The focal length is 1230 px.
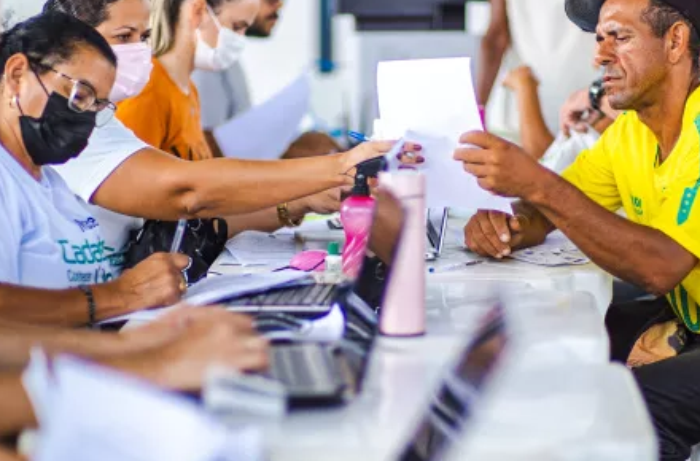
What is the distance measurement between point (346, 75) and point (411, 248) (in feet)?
15.9

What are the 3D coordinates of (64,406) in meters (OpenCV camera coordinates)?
(-0.23, 0.14, 1.00)

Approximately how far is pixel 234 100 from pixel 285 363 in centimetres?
327

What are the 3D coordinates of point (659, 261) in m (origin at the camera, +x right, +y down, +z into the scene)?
(0.59, 0.06, 2.32)

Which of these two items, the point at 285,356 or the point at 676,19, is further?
the point at 676,19

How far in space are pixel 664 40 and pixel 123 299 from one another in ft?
4.16

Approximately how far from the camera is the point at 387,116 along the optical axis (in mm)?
2371

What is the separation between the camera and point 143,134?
2.97m

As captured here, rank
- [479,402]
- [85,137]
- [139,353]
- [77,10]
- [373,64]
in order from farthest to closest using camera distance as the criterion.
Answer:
[373,64]
[77,10]
[85,137]
[139,353]
[479,402]

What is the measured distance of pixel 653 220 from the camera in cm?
258

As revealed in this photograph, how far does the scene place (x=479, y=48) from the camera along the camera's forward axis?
184 inches

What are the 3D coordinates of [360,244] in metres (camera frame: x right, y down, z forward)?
(0.02, 0.02, 2.22)

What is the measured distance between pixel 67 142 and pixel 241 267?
470 millimetres

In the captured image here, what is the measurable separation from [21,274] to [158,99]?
890mm

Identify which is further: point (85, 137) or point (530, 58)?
point (530, 58)

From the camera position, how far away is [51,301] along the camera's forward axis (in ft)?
6.81

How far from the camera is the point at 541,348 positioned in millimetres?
1744

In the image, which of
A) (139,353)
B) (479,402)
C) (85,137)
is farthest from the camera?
(85,137)

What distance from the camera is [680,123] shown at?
264 cm

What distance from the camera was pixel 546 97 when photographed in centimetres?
486

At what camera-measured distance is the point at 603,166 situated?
2877 mm

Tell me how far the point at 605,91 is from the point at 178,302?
110 cm
